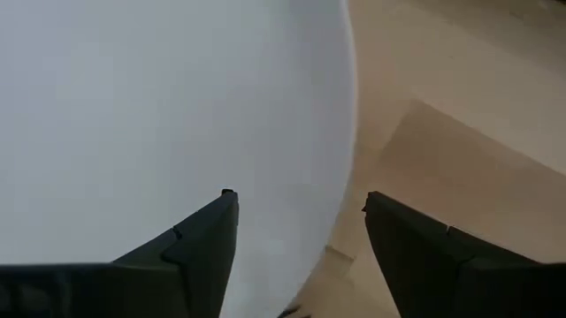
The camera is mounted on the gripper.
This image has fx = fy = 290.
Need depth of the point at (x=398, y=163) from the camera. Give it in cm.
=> 12.2
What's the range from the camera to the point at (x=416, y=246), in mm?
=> 74
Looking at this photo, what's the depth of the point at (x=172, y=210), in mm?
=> 145
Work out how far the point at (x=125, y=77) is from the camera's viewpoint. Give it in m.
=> 0.138
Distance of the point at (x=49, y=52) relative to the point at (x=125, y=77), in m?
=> 0.044
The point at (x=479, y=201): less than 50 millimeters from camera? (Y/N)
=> N
